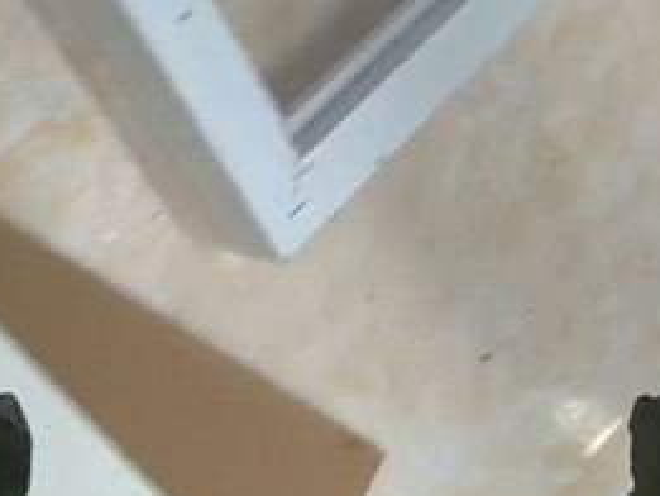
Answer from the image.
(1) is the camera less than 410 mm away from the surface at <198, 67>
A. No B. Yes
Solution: B
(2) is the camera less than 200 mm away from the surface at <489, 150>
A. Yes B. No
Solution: B
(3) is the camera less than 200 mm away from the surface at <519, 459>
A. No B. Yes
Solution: A
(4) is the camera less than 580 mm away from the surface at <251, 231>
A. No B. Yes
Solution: B
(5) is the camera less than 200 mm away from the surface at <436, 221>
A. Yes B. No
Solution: B
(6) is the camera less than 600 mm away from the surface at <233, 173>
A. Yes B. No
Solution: A
